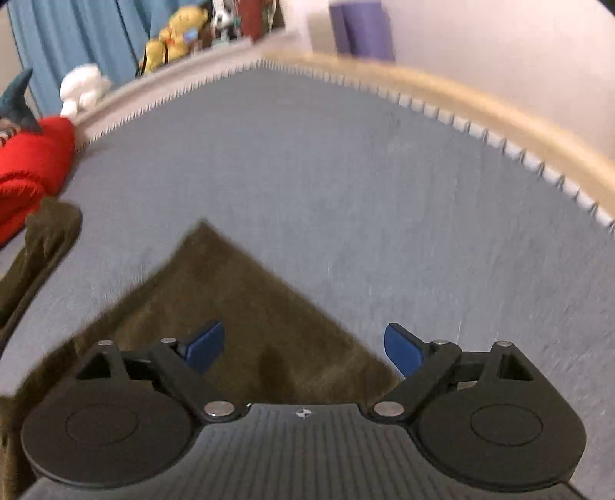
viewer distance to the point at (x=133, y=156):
596 millimetres.
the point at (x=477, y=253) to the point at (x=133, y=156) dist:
749 millimetres.
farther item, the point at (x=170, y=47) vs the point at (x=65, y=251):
The point at (x=170, y=47).
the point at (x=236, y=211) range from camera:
322 millimetres.
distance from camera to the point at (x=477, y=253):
221 millimetres.
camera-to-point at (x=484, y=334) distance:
173 millimetres.
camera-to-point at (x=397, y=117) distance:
432 millimetres.
